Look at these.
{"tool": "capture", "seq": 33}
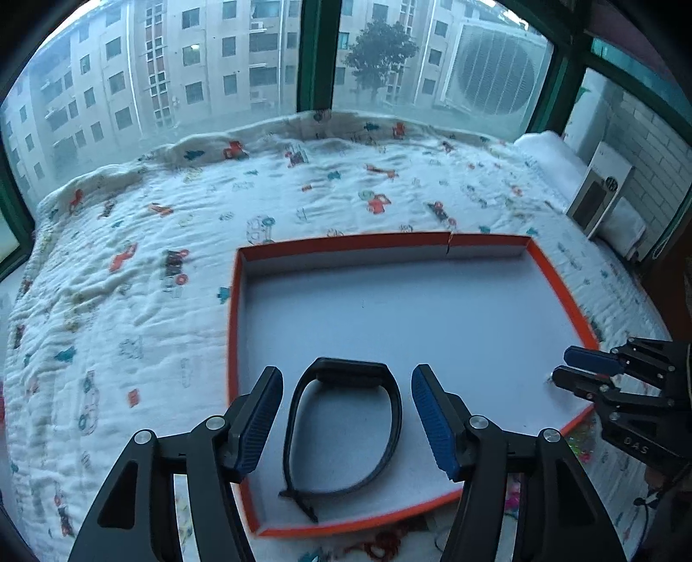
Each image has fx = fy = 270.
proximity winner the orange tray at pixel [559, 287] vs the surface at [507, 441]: The surface at [507, 441]
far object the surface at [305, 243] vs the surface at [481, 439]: The surface at [305, 243]
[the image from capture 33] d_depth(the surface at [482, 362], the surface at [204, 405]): 3.4 cm
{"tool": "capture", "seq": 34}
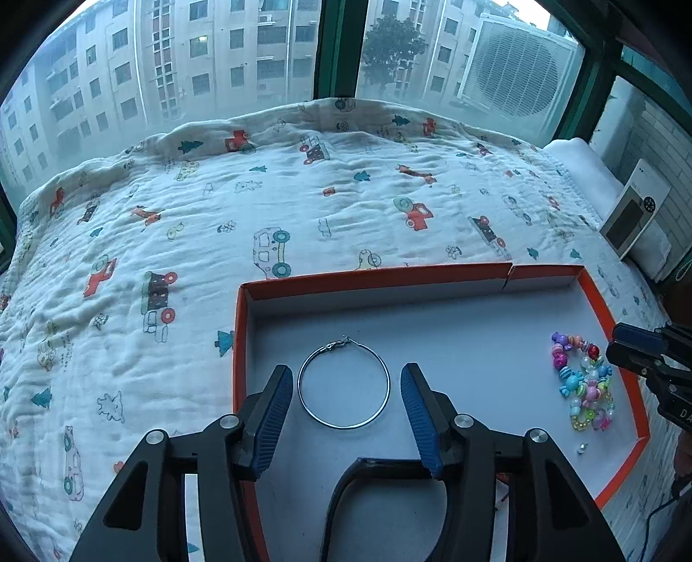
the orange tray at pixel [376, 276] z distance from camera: 14.9 cm
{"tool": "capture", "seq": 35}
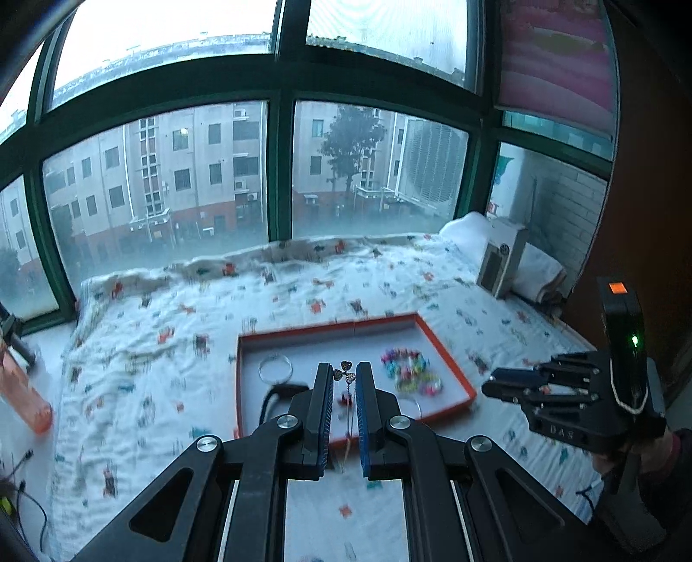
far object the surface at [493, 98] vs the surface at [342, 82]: The surface at [493, 98]
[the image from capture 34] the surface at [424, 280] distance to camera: 15.9 cm
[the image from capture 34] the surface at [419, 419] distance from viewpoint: 8.9 cm
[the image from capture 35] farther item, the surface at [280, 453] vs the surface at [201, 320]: The surface at [201, 320]
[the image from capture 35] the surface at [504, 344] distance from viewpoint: 43.3 cm
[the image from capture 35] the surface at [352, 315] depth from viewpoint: 48.0 cm
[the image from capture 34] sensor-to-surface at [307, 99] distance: 28.1 cm
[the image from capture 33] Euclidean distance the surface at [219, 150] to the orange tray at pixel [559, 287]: 46.1 cm
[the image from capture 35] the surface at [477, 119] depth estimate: 59.5 cm
